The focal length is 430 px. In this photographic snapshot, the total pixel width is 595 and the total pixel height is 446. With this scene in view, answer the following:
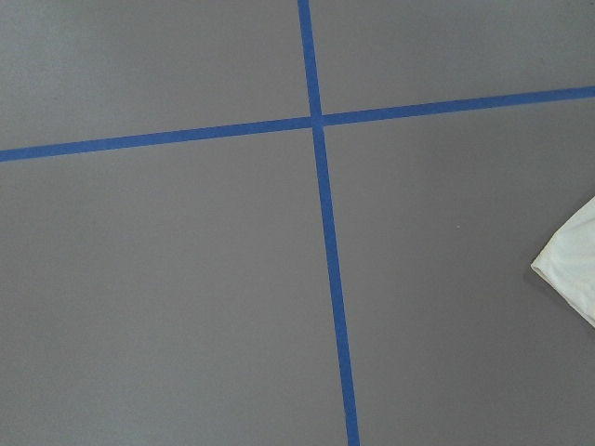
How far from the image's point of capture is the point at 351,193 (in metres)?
0.38

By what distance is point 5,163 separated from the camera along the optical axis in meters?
0.38

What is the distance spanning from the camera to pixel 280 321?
0.37m

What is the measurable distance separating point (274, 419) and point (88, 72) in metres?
0.34

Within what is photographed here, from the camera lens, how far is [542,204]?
1.230ft

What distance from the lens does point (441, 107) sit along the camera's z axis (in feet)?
1.25

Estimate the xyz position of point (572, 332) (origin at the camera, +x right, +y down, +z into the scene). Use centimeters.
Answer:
(23.5, 9.1, 36.9)

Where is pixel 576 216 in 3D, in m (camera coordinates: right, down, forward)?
(0.238, -0.007, 0.369)

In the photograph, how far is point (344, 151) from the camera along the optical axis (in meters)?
0.38

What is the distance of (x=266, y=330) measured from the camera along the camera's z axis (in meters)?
0.37

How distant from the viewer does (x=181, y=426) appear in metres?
0.37

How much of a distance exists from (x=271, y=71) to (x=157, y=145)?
4.71 inches

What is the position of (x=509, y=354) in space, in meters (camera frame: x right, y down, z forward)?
(0.180, 0.110, 0.369)

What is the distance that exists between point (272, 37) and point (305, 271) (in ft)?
0.68

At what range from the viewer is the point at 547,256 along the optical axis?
0.36m

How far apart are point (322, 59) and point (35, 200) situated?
10.99 inches

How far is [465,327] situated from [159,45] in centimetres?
36.3

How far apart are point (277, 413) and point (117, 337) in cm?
15.1
